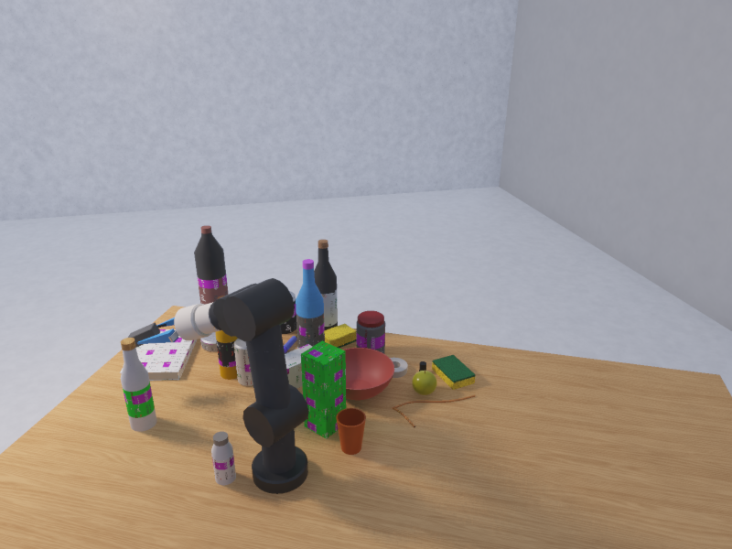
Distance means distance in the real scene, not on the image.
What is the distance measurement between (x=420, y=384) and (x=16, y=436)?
1.781m

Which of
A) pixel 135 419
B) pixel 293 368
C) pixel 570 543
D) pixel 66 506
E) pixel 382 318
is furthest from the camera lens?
pixel 382 318

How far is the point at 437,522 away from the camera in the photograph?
111.9cm

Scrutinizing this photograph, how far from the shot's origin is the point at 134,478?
1219 mm

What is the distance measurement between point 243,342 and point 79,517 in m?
0.529

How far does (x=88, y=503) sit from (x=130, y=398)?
0.238 meters

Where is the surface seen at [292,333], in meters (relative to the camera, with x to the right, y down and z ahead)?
(-0.227, 0.182, 1.762)

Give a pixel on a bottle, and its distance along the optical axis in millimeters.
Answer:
[223,459], 1174 millimeters

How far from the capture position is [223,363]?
1.523 m

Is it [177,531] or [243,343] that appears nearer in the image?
[177,531]

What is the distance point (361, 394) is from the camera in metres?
1.405

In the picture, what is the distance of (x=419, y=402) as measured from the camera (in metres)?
1.455

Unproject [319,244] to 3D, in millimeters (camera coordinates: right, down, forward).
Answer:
(-132, -85, 1637)

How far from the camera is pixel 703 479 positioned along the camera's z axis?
1.226 m

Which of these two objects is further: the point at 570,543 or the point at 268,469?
the point at 268,469

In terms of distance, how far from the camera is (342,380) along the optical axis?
51.89 inches

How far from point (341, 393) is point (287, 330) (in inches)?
18.47

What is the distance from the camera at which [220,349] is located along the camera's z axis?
150.6 centimetres
